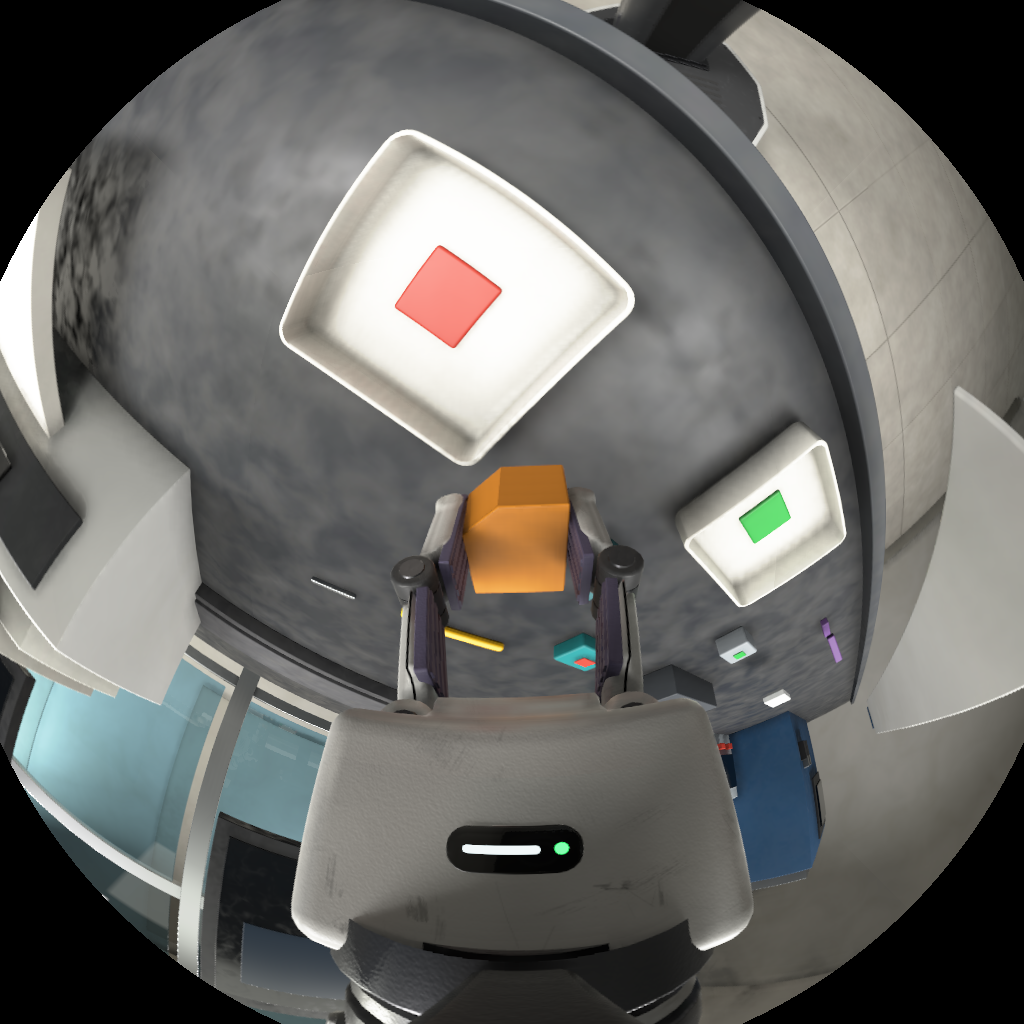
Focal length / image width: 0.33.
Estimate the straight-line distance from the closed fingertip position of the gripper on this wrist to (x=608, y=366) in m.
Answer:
0.10

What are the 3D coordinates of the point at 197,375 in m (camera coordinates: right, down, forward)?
(-0.241, -0.104, 0.164)

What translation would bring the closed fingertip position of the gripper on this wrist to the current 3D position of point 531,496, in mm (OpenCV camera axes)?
(5, -14, -17)

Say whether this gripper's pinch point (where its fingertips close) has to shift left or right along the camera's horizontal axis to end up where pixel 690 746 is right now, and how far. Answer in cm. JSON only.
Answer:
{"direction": "right", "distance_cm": 2.7}

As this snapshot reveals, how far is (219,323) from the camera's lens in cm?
14.1

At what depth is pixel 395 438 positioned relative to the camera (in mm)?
199

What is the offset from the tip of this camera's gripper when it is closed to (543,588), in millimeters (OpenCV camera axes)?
(12, 25, 9)

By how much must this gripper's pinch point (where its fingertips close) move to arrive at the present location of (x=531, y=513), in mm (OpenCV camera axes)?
(5, -8, -19)

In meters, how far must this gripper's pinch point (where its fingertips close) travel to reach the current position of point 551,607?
0.19

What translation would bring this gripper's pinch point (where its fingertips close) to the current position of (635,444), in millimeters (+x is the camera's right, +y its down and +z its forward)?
(72, -49, 54)

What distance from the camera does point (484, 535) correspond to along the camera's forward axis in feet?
0.41

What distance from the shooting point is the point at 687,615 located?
1.006ft

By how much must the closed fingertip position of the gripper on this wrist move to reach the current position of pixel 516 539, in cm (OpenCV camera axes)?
(0.0, 0.1, -1.1)

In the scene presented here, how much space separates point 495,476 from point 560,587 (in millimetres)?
56

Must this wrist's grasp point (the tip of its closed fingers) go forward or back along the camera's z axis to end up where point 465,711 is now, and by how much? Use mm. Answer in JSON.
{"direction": "back", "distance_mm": 81}

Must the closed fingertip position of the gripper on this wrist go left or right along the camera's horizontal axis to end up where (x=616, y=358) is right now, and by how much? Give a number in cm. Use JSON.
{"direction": "right", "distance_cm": 5.2}

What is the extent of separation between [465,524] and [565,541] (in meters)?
0.04

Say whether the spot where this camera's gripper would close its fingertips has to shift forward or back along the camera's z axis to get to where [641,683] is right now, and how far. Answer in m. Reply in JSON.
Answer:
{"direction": "back", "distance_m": 0.064}

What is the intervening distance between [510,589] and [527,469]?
0.05 meters

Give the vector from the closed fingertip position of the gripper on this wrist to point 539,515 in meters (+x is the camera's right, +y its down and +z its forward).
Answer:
(0.008, -0.008, -0.019)
